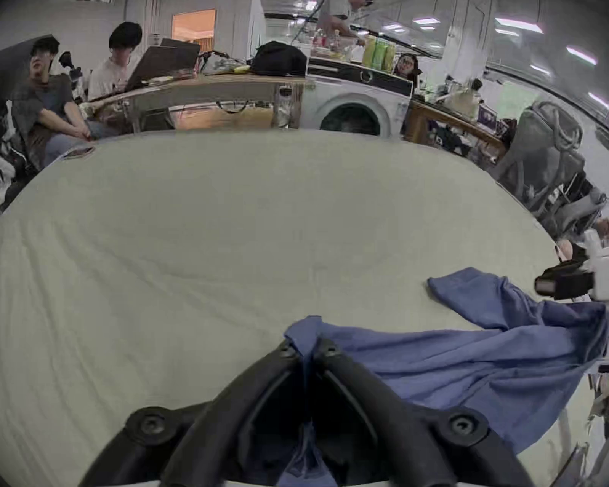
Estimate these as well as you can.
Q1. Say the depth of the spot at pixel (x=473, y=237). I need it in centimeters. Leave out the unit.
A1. 36.4

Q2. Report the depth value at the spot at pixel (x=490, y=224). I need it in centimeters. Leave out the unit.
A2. 41.7

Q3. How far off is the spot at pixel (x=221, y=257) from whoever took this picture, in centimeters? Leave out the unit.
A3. 25.2

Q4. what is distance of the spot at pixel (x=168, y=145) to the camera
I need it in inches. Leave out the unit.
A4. 19.6

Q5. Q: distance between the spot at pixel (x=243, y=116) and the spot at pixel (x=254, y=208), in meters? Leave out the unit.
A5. 1.185

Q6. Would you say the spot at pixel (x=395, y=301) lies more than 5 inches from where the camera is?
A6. Yes.

